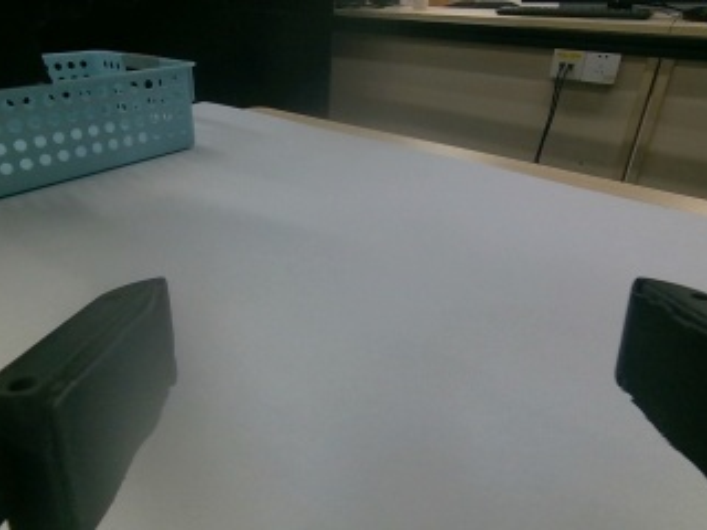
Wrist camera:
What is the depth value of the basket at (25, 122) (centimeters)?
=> 37.5
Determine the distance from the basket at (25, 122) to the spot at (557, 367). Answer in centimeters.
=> 41.9
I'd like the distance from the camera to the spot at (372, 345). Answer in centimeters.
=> 23.8
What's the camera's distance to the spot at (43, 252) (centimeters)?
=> 31.1
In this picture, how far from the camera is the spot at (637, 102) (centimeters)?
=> 127.3
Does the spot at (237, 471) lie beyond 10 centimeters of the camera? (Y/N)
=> Y
